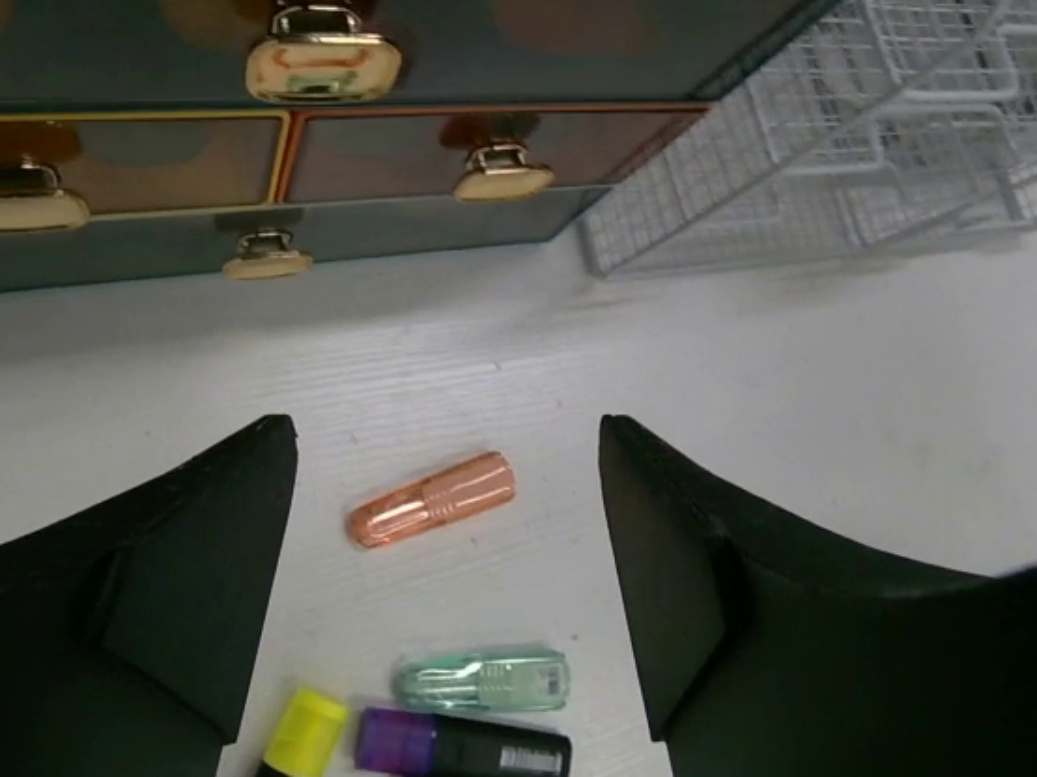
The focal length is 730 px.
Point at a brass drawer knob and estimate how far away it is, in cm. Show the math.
Pixel: (264, 256)
Edges: (264, 231), (269, 277)
Apparent size = sqrt((269 - 264)^2 + (277 - 231)^2) = 46 px
Actual size: about 2.1 cm
Depth = focal length * actual size / apparent size = 730 * 2.1 / 46 = 33.3 cm
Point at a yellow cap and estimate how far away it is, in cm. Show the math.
Pixel: (301, 746)
Edges: (279, 724), (334, 747)
Apparent size = sqrt((334 - 279)^2 + (747 - 724)^2) = 60 px
Actual size: about 2.6 cm
Depth = focal length * actual size / apparent size = 730 * 2.6 / 60 = 31.6 cm
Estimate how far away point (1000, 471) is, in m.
0.507
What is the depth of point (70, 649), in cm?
6.7
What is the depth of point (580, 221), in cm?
43.8
